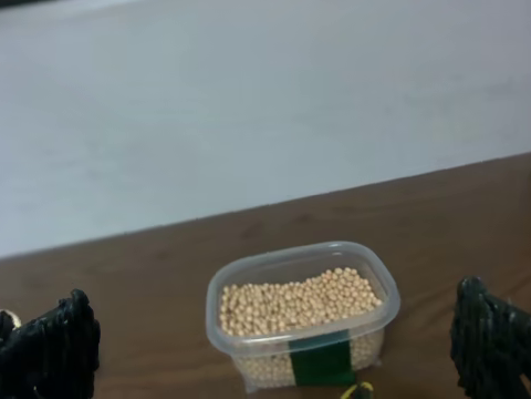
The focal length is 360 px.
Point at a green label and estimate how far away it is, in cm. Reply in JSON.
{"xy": [321, 365], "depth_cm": 28.6}
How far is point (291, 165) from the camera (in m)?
0.629
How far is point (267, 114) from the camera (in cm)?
59.1
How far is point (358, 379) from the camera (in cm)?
29.9
